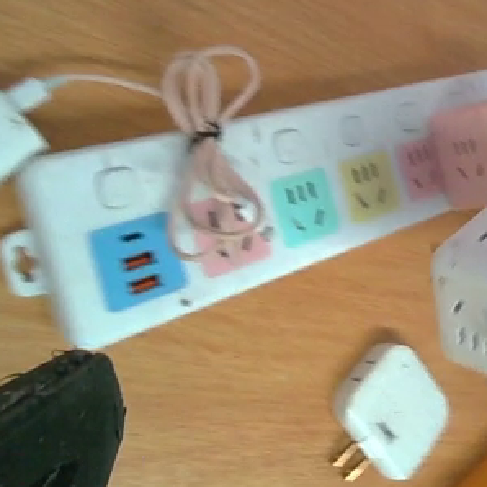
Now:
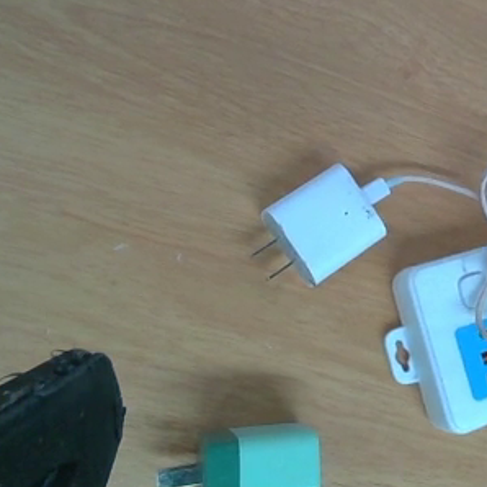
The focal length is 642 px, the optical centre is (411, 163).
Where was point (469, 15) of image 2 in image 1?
out of view
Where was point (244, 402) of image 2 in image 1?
out of view
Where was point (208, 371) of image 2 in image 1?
out of view
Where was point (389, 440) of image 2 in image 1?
hidden
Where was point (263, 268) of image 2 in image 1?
out of view
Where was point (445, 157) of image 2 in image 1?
[134, 64]
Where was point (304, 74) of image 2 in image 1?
out of view
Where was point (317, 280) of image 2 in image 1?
out of view
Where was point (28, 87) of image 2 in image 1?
out of view
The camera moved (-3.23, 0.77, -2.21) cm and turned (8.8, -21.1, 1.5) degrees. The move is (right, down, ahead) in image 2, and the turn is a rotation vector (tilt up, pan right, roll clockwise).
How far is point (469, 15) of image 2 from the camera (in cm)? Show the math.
In image 1: out of view, so can't triangulate
Estimated depth ~ 38.5 cm
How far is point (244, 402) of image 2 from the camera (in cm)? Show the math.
In image 1: out of view, so can't triangulate
Estimated depth ~ 28.4 cm
